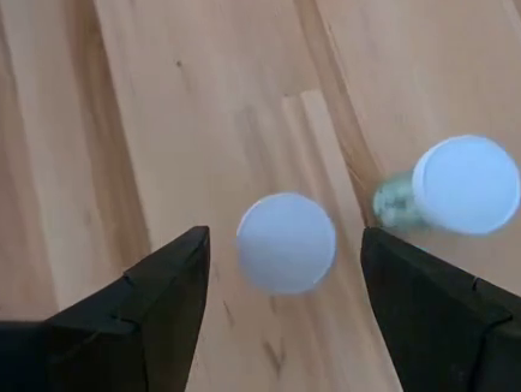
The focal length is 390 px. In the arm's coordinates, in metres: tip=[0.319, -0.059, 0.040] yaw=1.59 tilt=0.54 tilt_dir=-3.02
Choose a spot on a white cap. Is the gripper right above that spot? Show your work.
White cap: at (286, 231)
Going straight down, the gripper lands at: (294, 246)
Error right in the image: about -0.002 m
Error up in the image: about 0.004 m
Image right, in the arm's axes = (cos(yaw), sin(yaw)) = (cos(1.59), sin(1.59)) = (-0.019, 1.000)
Image up, in the arm's axes = (-sin(yaw), cos(yaw)) = (-1.000, -0.019)
Move = error right * image right + error up * image up = -0.002 * (-0.019, 1.000) + 0.004 * (-1.000, -0.019) = (-0.004, -0.002) m
Target = tip + move = (0.319, -0.059) + (-0.004, -0.002) = (0.315, -0.061) m
Length of the move = sqrt((-0.004)^2 + (-0.002)^2) = 0.004 m
Lined up (within 0.02 m)? 0.004 < 0.02, so yes
